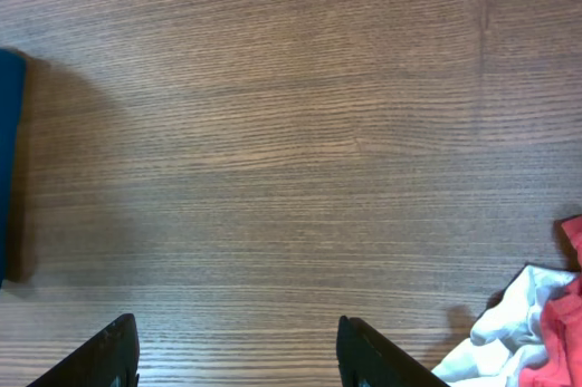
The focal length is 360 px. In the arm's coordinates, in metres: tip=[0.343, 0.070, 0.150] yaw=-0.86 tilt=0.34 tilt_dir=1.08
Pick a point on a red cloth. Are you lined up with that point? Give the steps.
Red cloth: at (570, 379)
Going straight down, the gripper lands at: (276, 225)
Gap right in the picture: about 0.183 m
Gap up in the picture: about -0.089 m
Picture right, in the arm's axes = (cos(yaw), sin(yaw)) = (cos(-0.86), sin(-0.86)) = (0.652, -0.758)
Picture up, in the arm's axes = (-sin(yaw), cos(yaw)) = (0.758, 0.652)
Move = gap right * picture right + gap up * picture up = 0.183 * (0.652, -0.758) + (-0.089) * (0.758, 0.652) = (0.052, -0.197) m
Goal = tip + move = (0.343, 0.070) + (0.052, -0.197) = (0.395, -0.127) m
Distance to move = sqrt(0.052^2 + (-0.197)^2) = 0.204 m
Lined up (within 0.02 m)? 0.204 >= 0.02, so no
